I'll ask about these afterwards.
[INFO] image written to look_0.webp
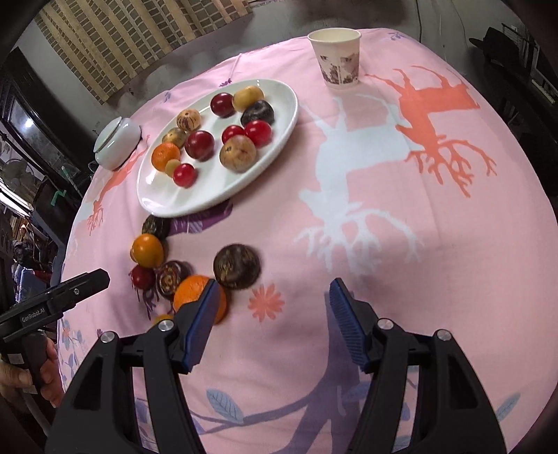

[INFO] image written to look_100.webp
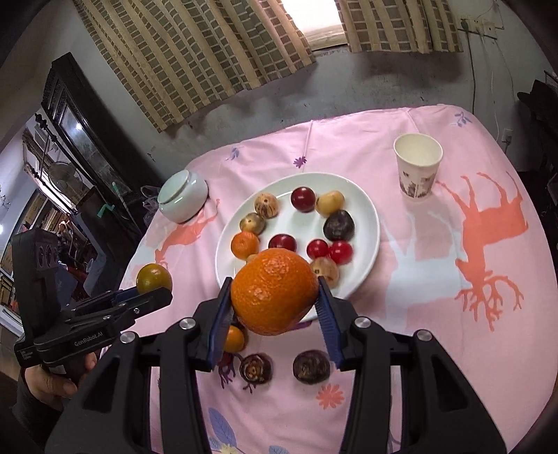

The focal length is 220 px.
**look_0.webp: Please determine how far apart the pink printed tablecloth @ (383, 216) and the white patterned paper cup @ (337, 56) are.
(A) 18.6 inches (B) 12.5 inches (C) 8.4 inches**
C

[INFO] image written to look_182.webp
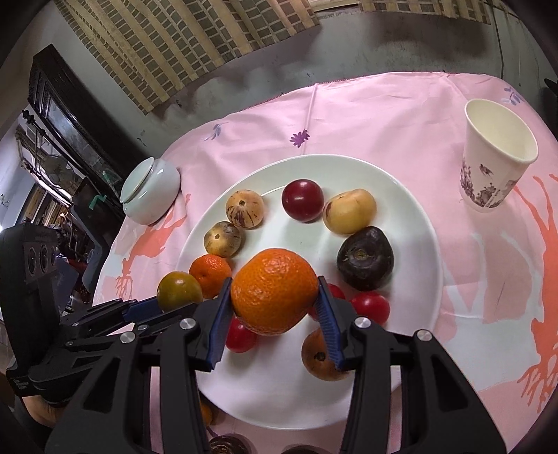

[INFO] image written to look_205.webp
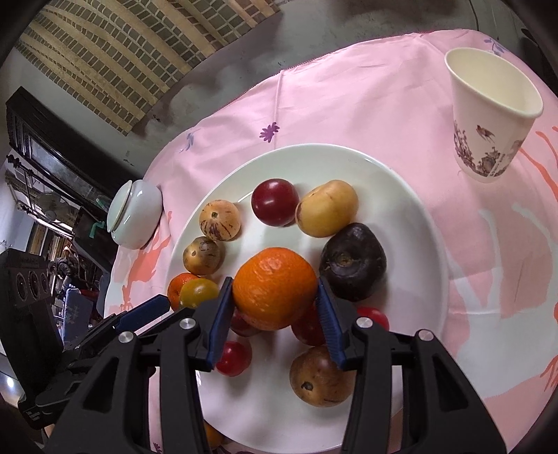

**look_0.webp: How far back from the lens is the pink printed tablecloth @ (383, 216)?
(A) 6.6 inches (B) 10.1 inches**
A

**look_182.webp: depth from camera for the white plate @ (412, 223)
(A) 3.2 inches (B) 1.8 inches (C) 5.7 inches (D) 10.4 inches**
C

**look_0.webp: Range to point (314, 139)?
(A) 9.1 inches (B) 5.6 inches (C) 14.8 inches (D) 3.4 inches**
A

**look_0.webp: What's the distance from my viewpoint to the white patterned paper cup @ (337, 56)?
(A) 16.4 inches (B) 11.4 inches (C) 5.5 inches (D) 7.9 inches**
D

